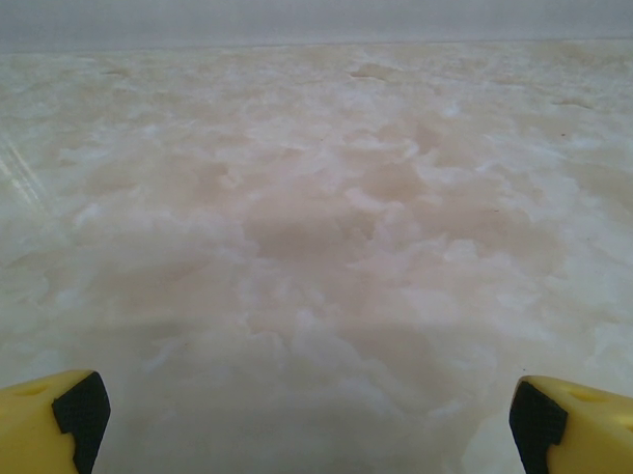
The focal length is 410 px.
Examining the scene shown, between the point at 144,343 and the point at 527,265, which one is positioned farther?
the point at 527,265

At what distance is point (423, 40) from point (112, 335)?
398 millimetres

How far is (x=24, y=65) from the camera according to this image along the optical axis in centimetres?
34.8

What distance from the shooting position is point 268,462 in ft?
0.47

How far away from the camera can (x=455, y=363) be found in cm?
17.1

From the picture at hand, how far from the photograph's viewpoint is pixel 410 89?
12.89 inches

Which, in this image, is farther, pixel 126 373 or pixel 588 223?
pixel 588 223

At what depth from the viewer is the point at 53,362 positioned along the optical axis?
0.544 feet

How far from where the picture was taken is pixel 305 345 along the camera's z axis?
17.4 centimetres

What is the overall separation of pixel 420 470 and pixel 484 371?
49 mm

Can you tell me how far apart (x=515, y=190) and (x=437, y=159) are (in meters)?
0.05

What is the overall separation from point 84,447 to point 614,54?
1.586 feet

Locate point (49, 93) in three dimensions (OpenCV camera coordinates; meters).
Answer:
(-0.212, -0.114, 0.316)

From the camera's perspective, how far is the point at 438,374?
16.7 cm

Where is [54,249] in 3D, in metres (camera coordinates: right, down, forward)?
(-0.137, 0.007, 0.208)

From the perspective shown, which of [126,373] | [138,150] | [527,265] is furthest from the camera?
[138,150]

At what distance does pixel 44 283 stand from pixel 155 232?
0.189 ft

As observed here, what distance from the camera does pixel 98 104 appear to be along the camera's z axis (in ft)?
1.00

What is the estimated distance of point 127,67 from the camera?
0.35 meters

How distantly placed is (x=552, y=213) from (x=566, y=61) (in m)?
0.21

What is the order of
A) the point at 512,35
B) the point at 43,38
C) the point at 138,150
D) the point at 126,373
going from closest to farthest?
the point at 126,373, the point at 138,150, the point at 43,38, the point at 512,35

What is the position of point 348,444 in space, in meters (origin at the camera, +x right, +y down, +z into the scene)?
(0.012, 0.076, 0.148)

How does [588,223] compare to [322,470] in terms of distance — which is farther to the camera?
[588,223]
